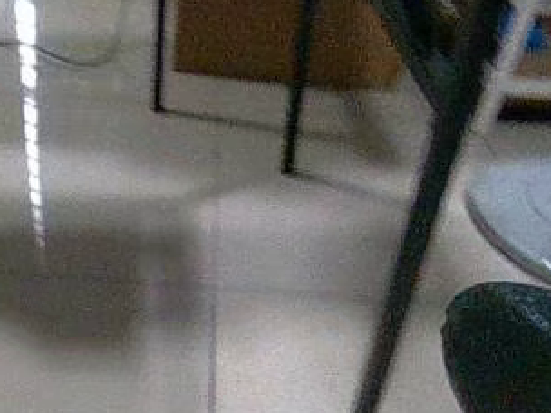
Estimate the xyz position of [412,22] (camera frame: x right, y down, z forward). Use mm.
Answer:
(125, -172, 726)

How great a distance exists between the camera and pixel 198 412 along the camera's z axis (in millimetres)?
939

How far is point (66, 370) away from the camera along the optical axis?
0.949 m

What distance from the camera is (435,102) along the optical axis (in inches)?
27.35

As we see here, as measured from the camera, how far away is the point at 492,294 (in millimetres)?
98

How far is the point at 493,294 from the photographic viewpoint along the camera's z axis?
0.319 ft

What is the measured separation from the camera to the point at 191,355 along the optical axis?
3.309 ft

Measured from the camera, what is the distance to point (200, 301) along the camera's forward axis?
1091 millimetres

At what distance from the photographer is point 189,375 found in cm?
98.1

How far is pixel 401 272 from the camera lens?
0.776 m
